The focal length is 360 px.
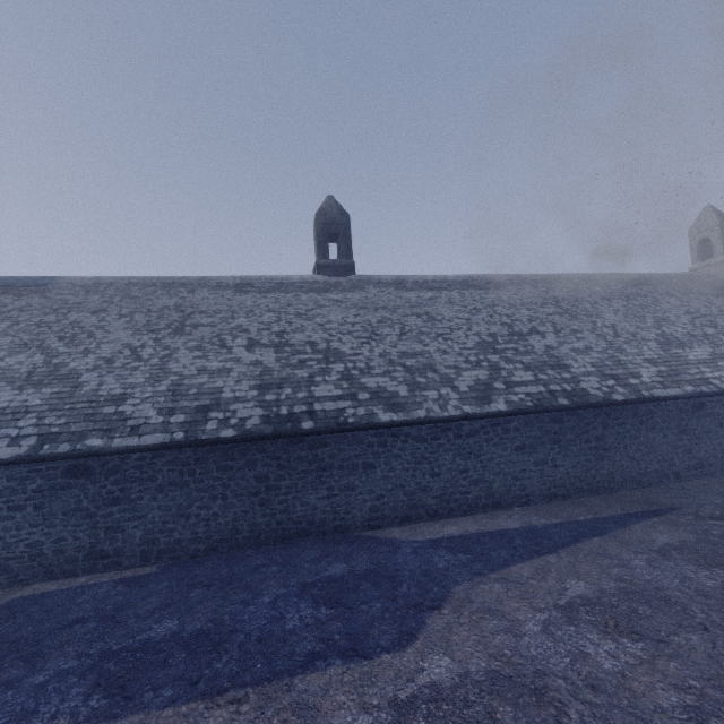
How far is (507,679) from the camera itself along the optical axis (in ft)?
15.6

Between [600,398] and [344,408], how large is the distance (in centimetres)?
821

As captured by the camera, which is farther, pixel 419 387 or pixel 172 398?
pixel 419 387

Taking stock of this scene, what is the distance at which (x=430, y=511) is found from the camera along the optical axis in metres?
10.2

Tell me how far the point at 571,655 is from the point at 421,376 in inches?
303

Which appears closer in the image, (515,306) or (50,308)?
(50,308)

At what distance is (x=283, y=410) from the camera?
10.0 metres

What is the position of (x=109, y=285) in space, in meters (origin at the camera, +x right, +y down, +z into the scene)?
(-10.15, -3.07, 14.54)

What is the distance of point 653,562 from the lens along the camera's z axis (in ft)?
23.9

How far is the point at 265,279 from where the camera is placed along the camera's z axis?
16.0m

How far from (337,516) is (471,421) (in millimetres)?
4664

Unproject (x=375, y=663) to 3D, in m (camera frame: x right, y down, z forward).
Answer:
(0.19, 4.31, 5.17)

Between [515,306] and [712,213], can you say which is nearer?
[515,306]

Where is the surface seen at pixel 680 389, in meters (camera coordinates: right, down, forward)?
(10.83, 0.94, 12.31)

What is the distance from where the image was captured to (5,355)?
35.0ft

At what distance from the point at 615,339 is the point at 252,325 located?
14217 millimetres

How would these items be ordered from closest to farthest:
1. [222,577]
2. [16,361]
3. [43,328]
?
[222,577]
[16,361]
[43,328]

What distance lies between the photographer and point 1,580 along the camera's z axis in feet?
26.5

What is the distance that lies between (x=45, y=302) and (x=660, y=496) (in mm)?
21460

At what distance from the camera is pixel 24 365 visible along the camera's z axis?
10.4m

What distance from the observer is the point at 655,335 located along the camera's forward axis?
1505 centimetres

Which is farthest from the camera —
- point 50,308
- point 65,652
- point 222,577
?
point 50,308

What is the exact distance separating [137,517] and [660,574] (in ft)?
36.8
